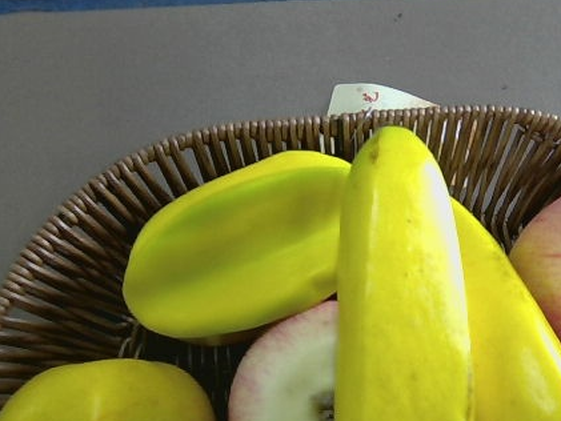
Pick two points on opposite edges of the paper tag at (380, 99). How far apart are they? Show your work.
True span ~ 4.4 cm
Endpoints: (331, 99), (421, 99)
Span in pixels = 421 - 331 = 90 px
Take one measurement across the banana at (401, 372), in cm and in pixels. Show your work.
True span ~ 3.6 cm
Endpoints: (338, 367), (469, 379)
Span in pixels = sqrt((469 - 338)**2 + (379 - 367)**2) = 132 px
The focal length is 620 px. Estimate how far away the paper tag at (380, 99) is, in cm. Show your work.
Distance from the camera = focal length * true span / span in pixels = 620 * 4.4 / 90 = 30.3 cm
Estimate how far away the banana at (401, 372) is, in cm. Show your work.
Distance from the camera = focal length * true span / span in pixels = 620 * 3.6 / 132 = 16.9 cm
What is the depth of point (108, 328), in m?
0.259
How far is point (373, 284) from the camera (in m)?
0.173
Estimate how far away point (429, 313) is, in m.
0.170
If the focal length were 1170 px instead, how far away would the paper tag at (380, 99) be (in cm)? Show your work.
Distance from the camera = focal length * true span / span in pixels = 1170 * 4.4 / 90 = 57.2 cm
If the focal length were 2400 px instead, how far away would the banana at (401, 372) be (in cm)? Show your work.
Distance from the camera = focal length * true span / span in pixels = 2400 * 3.6 / 132 = 65.5 cm
